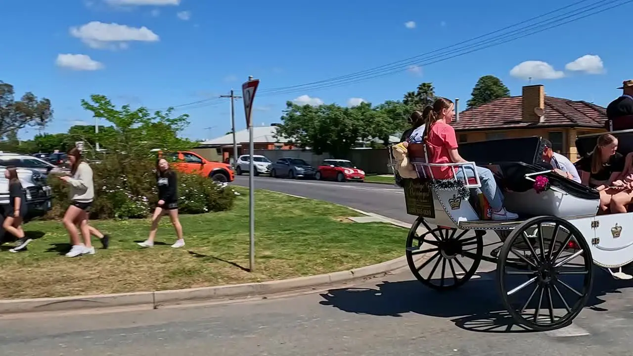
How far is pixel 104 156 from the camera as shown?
14523mm

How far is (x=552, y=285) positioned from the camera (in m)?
5.70

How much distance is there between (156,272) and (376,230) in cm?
554

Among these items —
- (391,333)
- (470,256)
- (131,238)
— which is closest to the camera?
(391,333)

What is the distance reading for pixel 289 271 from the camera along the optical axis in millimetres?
8172

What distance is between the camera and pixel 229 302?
7059 mm

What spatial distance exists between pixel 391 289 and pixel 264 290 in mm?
1678

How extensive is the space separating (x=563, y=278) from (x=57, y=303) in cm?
649

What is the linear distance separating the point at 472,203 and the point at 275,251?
14.2ft

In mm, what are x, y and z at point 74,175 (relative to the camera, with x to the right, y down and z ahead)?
(-3856, -35, 9023)

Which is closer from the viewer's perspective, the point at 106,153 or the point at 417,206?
the point at 417,206

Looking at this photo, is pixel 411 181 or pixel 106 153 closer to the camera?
pixel 411 181

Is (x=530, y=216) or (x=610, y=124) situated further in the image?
(x=610, y=124)

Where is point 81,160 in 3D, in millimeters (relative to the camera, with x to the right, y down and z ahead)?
(-3776, -275, 9117)

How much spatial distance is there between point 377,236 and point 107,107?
8.36 m

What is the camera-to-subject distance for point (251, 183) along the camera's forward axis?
25.0 feet

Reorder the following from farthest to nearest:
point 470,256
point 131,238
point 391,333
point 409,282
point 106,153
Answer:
1. point 106,153
2. point 131,238
3. point 409,282
4. point 470,256
5. point 391,333

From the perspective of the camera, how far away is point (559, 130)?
32.1 metres

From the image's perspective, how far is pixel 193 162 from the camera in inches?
883

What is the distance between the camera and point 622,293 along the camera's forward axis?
22.7 feet

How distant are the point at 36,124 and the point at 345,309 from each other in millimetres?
51322

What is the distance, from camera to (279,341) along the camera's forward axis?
5.41 m

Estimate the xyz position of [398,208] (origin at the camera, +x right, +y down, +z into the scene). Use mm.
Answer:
(2587, 977, 17906)
